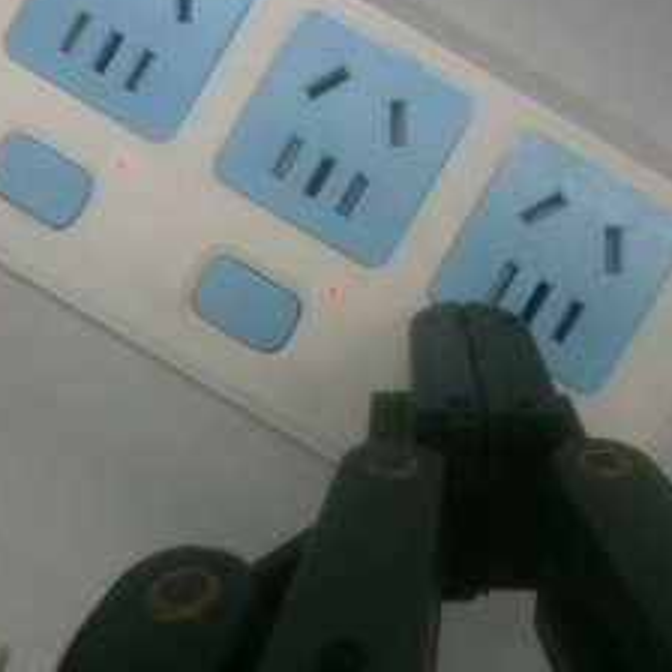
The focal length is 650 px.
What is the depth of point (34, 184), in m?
0.111
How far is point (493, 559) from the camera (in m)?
0.079
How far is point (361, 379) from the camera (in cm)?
11.2
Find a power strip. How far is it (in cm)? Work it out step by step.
Location: (160, 118)
Endpoints: (158, 356), (365, 5)
Size in the image = √((365 - 158)² + (356 - 5)²) = 407 px
Real size ≈ 7.0 cm
Depth = focal length · real size / size in the image = 650 · 7.0 / 407 = 11.2 cm
